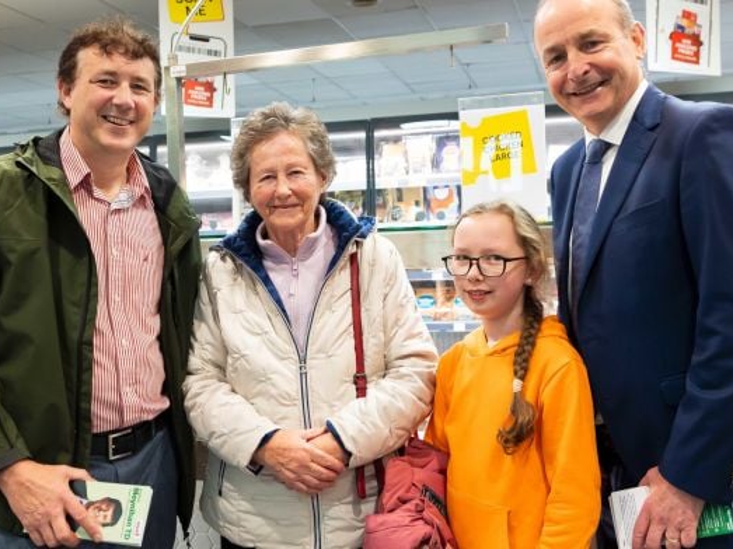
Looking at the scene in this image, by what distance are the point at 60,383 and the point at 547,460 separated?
1067mm

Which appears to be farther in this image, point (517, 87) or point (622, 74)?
point (517, 87)

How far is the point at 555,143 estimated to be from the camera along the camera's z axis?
16.6 ft

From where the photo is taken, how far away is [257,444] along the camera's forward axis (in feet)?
5.42

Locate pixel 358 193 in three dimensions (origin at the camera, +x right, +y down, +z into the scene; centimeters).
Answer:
(-6, -56, 517)

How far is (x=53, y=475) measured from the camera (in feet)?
5.22

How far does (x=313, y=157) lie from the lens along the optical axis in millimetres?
1807

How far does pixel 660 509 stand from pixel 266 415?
2.80ft

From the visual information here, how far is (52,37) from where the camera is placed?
788cm

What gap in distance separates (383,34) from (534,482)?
6.95 meters

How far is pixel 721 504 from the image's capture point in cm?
149

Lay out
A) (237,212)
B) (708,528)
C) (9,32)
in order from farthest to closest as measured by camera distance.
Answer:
(9,32) → (237,212) → (708,528)

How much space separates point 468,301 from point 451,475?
0.40 m

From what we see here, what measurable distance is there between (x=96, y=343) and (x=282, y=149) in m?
0.63

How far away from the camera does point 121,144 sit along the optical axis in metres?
1.77

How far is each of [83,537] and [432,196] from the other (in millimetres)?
3752

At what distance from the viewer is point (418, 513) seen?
1.62 meters

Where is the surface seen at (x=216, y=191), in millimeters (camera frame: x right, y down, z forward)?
(-1107, -615, 5492)

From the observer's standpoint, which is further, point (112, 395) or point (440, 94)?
point (440, 94)

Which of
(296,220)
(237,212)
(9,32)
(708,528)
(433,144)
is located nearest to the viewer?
(708,528)

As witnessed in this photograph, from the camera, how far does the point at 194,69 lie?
2452 millimetres

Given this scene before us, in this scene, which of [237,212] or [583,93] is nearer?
[583,93]

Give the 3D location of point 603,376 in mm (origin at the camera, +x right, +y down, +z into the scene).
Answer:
(500, 215, 1601)
